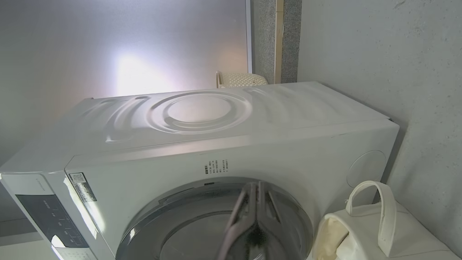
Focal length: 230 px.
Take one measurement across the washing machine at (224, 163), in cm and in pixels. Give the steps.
Physical size ≈ 82.9 cm
Edges: (51, 248), (354, 101)
Size in pixels = sqrt((354 - 51)^2 + (248 - 101)^2) = 337 px
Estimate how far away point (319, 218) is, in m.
0.615
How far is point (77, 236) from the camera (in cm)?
47.1
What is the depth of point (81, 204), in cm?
42.9
